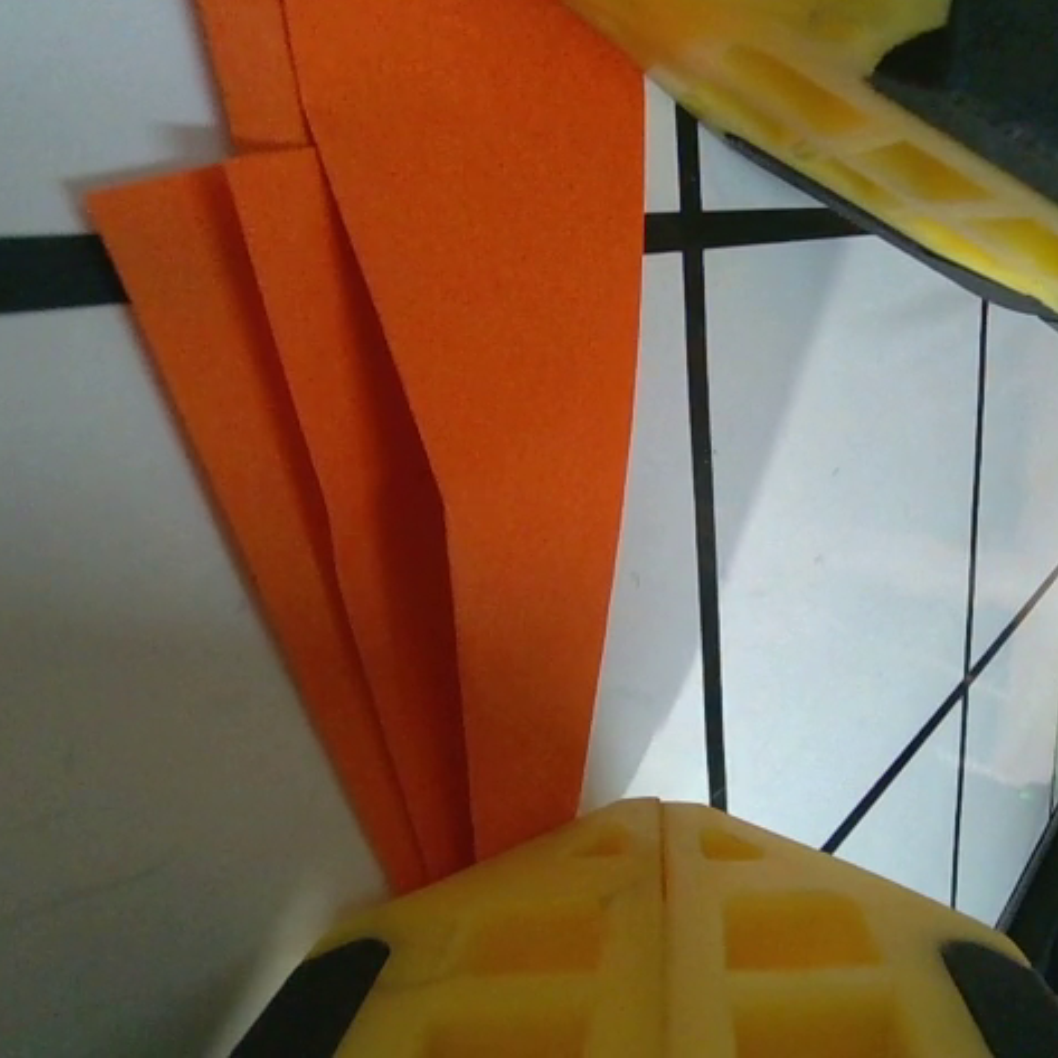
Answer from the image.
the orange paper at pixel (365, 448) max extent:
5.7cm
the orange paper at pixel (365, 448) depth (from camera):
6.6cm
